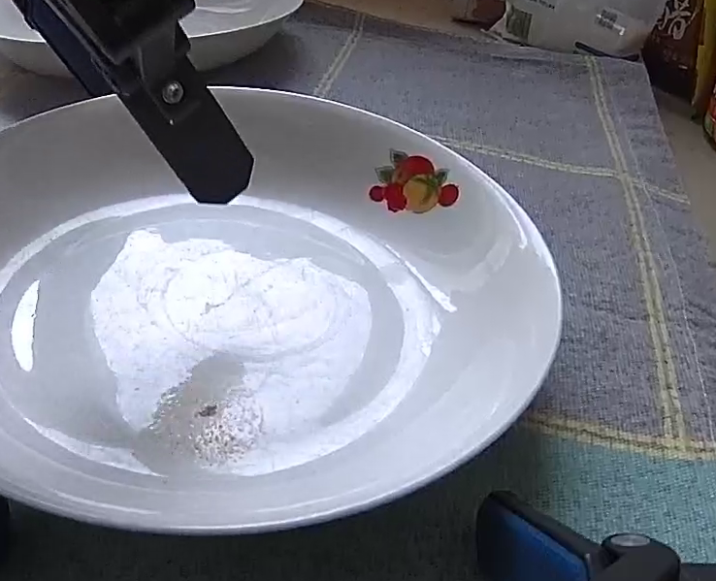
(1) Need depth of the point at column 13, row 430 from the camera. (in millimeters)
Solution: 149 millimeters
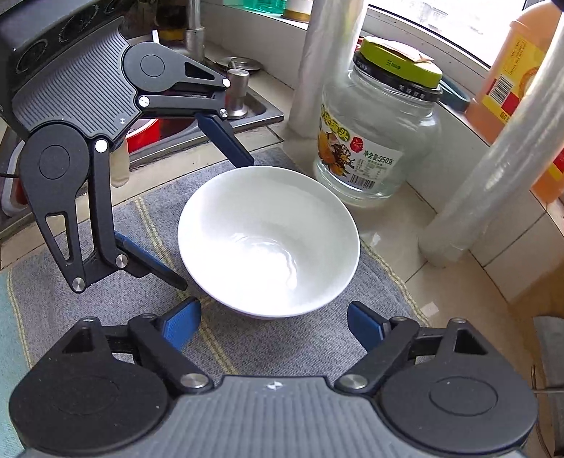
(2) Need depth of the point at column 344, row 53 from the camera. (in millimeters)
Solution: 230 millimeters
